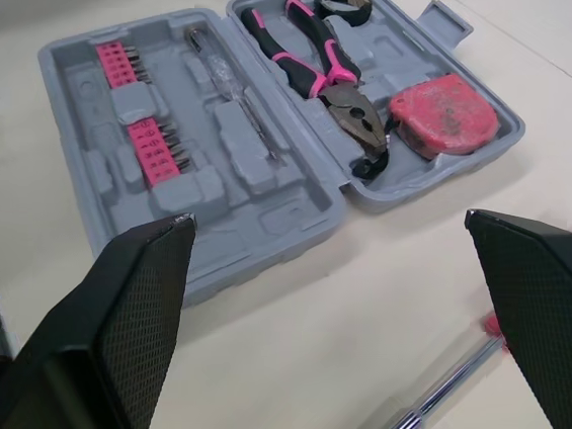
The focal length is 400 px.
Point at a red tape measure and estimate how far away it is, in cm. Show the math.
Position in the image: (442, 115)
Opposite edges: (400, 135), (487, 102)
Size in the image = √((487 − 400)² + (135 − 102)²) = 93 px
Real size ≈ 5.9 cm
Depth = focal length × real size / size in the image = 400 × 5.9 / 93 = 25.4 cm
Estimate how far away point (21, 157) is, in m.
0.229
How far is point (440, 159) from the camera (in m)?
0.227
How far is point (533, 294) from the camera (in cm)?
7.4
